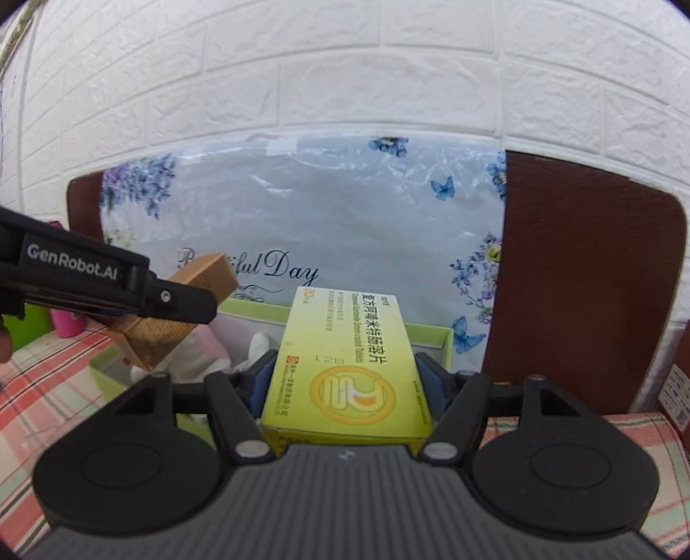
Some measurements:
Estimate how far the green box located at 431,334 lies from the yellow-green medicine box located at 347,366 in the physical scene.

6.2 in.

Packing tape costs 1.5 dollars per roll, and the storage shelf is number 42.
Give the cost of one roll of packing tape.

1.5 dollars

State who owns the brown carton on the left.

I can't tell from the photo who owns the brown carton.

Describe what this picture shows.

A black gripper holds a yellow-green medicine box while another black gripper on the left holds a brown carton, with an open green-rimmed box on a plaid cloth behind them and a white brick-patterned wall in the background.

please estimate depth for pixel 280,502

1.7 in.

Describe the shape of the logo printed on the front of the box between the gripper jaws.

The logo is round.

